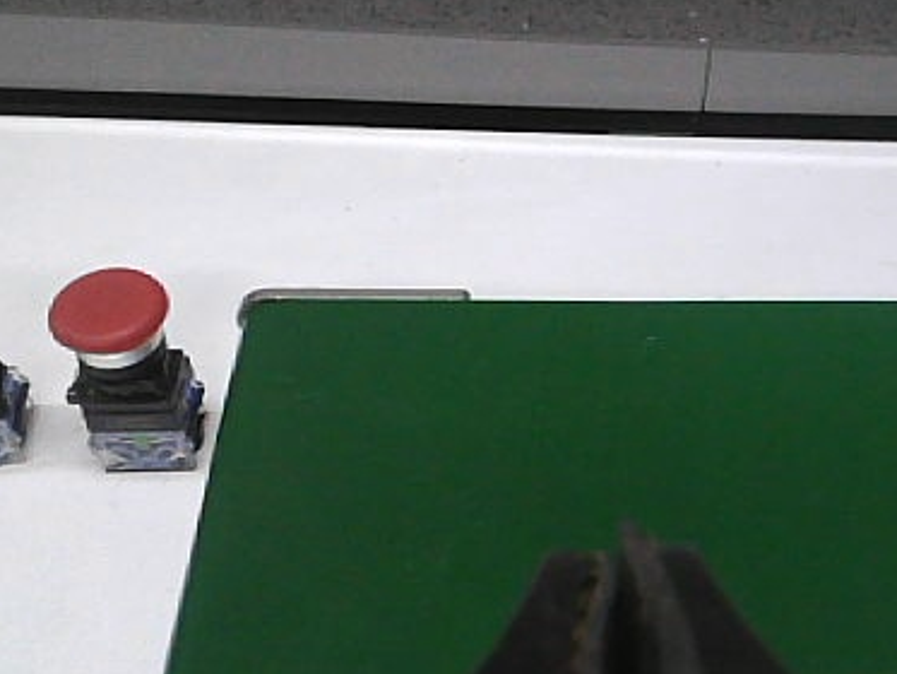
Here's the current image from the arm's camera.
the red button grasp width (centimetres) = 3.7
depth at the red button (centimetres) = 40.1
